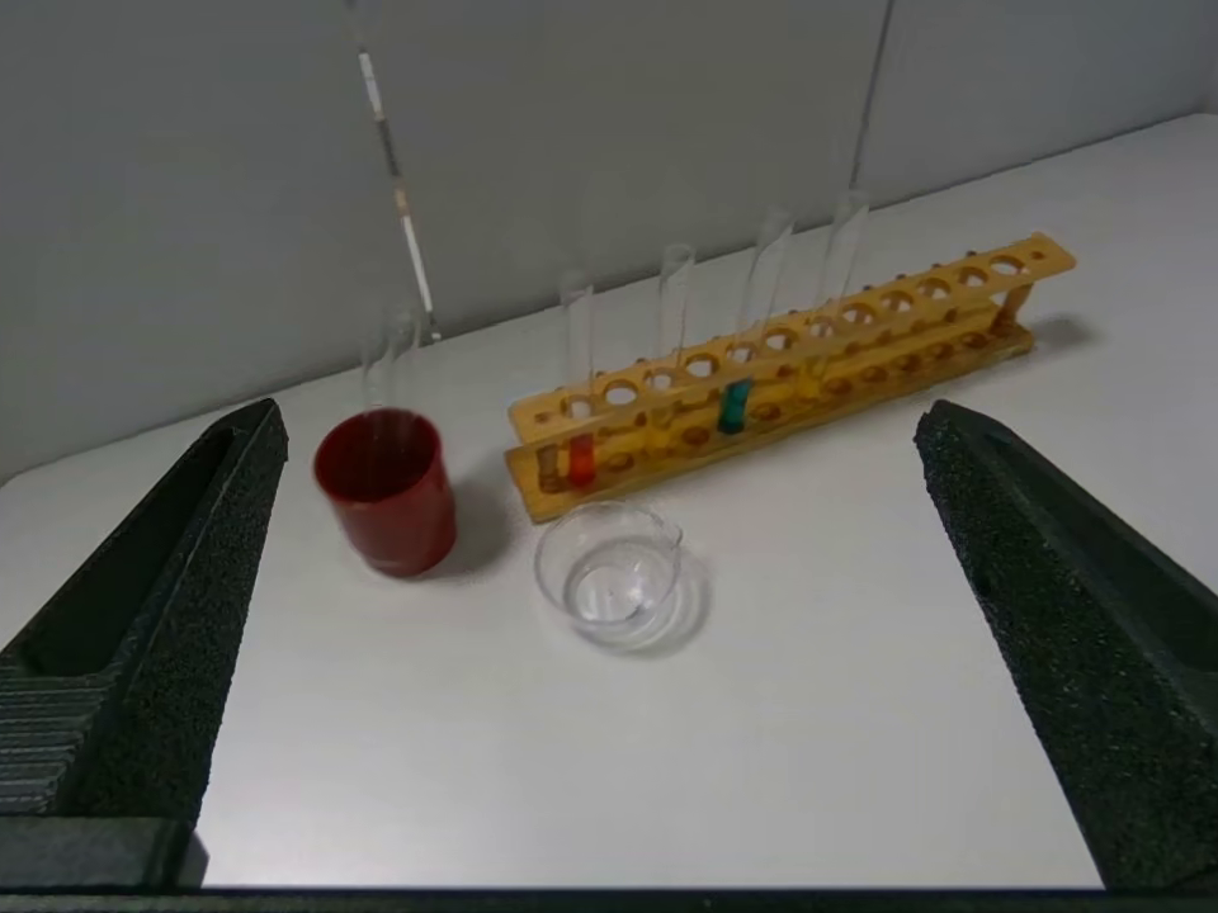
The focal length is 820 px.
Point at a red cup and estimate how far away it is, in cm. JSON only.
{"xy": [377, 460], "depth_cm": 54.6}
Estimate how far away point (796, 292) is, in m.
0.686
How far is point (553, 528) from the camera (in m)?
0.556
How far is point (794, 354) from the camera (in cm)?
52.4
